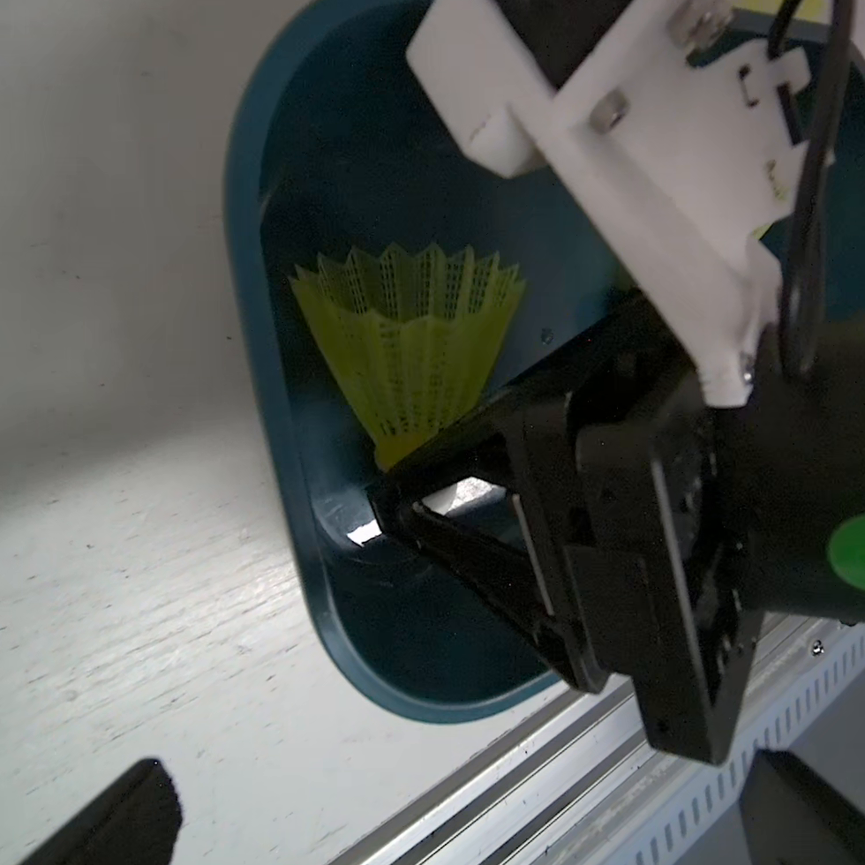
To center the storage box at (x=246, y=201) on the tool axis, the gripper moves 4 centimetres left and 8 centimetres up.
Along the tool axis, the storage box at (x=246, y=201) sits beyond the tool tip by 5 centimetres.
